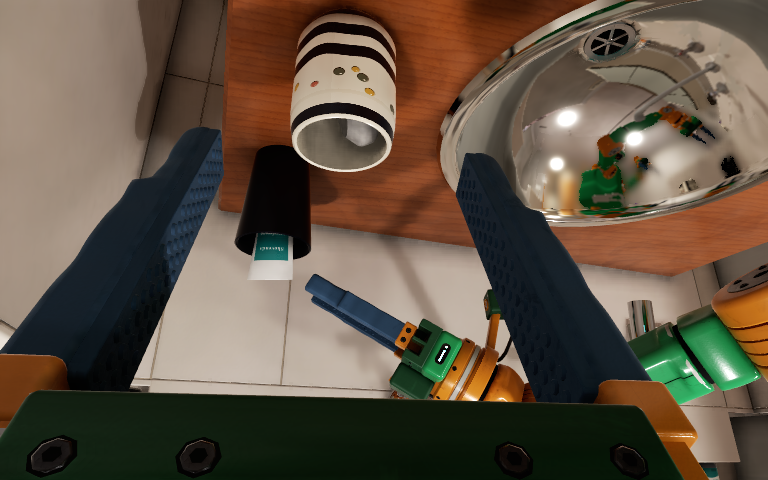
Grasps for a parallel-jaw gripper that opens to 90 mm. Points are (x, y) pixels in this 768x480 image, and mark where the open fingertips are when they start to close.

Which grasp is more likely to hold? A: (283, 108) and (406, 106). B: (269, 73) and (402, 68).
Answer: A

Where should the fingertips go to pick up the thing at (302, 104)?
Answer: [[281, 106], [404, 116]]

